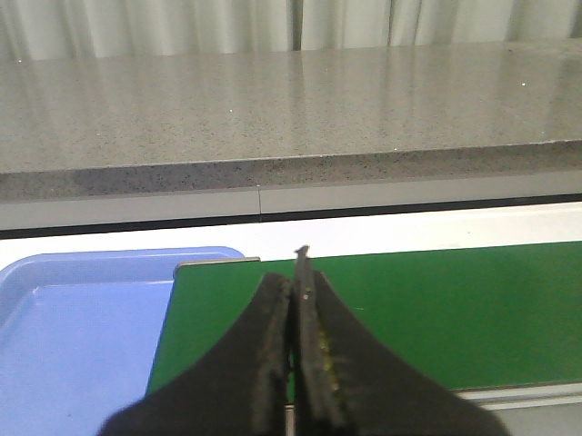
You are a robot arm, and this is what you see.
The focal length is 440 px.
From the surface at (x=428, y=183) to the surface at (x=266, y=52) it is 64 cm.
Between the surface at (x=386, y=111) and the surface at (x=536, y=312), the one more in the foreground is the surface at (x=536, y=312).
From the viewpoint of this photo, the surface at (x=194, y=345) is 33 cm away.
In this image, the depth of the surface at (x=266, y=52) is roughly 108 cm.
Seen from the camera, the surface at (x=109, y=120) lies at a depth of 69 cm.
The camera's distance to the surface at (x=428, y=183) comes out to 59 cm.
